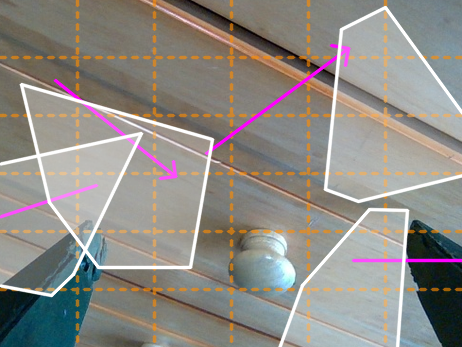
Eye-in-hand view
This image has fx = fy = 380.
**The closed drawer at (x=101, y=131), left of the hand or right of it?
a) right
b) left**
b) left

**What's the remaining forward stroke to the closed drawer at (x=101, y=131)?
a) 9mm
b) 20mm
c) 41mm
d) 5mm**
c) 41mm

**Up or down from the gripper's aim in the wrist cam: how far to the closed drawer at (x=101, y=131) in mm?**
8mm up

